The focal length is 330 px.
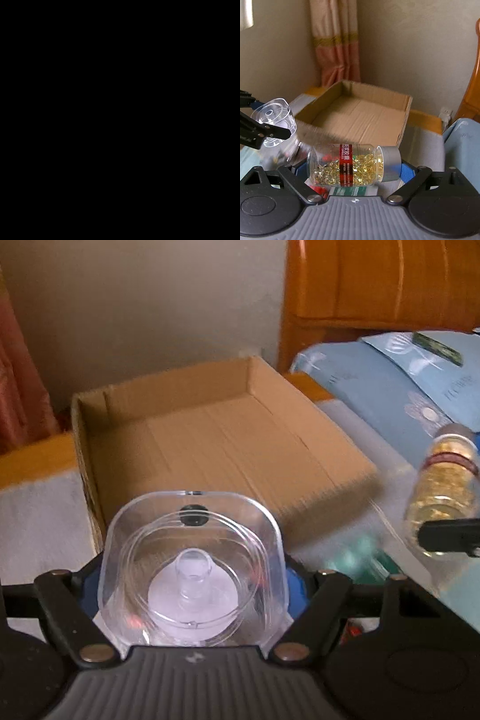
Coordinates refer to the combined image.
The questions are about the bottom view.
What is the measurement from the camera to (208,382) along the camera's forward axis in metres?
0.428

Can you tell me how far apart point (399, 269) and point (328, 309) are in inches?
12.10

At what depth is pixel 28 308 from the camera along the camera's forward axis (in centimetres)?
63.6

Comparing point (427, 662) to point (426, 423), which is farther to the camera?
point (426, 423)

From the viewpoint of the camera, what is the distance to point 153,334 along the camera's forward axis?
849 millimetres

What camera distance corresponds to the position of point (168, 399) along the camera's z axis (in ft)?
1.357

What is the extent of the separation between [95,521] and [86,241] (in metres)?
0.752

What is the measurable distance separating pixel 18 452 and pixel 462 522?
1.565 ft

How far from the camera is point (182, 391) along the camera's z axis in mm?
416

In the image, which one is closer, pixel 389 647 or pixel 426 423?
pixel 389 647

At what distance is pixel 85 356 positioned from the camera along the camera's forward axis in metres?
0.807

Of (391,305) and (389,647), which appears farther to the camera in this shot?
(391,305)

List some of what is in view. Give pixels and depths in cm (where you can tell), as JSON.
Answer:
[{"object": "clear plastic container", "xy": [194, 561]}, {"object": "cardboard box", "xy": [221, 440], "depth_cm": 39.7}]

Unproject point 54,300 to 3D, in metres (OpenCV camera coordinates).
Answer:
(-0.457, -0.464, 0.656)

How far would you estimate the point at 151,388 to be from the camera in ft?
1.284

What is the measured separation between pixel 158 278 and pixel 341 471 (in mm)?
725

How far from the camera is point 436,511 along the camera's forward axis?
0.149 meters

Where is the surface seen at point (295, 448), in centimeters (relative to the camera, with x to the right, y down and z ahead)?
(6.7, -3.7, 39.0)
